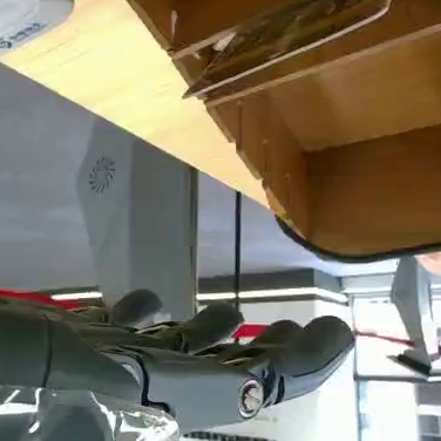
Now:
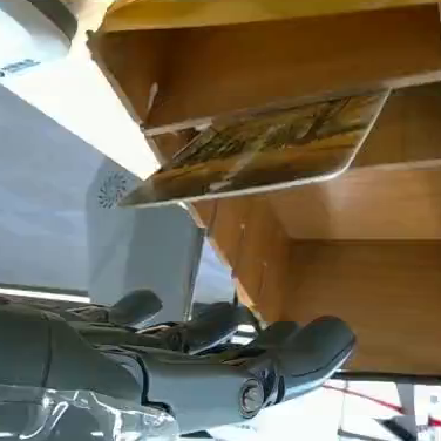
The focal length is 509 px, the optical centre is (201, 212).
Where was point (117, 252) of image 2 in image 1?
[118, 233]
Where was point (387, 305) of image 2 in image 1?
[406, 190]
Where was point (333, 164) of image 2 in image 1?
[374, 10]
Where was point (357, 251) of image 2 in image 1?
[369, 150]
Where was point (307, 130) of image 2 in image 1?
[334, 7]
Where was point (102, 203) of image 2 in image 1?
[94, 188]
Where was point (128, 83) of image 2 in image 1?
[154, 12]
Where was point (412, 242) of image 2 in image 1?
[418, 131]
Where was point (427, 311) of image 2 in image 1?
out of view
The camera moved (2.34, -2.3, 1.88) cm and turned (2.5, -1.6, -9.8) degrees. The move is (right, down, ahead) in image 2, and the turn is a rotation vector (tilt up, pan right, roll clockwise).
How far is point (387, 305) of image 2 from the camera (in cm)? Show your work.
Same point in image 1: (406, 190)
Lens distortion: small
Without the rotation = (406, 190) rotated by (-2.5, 1.6, 9.8) degrees = (422, 249)
Disparity in y = 249 - 305 = -56 px
Pixels from centre = 249 - 212 = 37 px
Depth = (focal length * move down - pixels from centre * move ahead) / disparity = (509 * (-2.3) - 37 * 1.88) / (-56) = (-1170.7 - 69.56) / (-56) = -1240.26 / (-56) = 22.1 cm
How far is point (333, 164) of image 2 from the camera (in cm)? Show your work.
Same point in image 1: (374, 10)
Lens distortion: small
Without the rotation = (374, 10) rotated by (-2.5, 1.6, 9.8) degrees = (417, 66)
Disparity in y = 66 - 164 = -98 px
Pixels from centre = 66 - 212 = -146 px
Depth = (focal length * move down - pixels from centre * move ahead) / disparity = (509 * (-2.3) - (-146) * 1.88) / (-98) = (-1170.7 - (-274.48)) / (-98) = -896.22 / (-98) = 9.1 cm
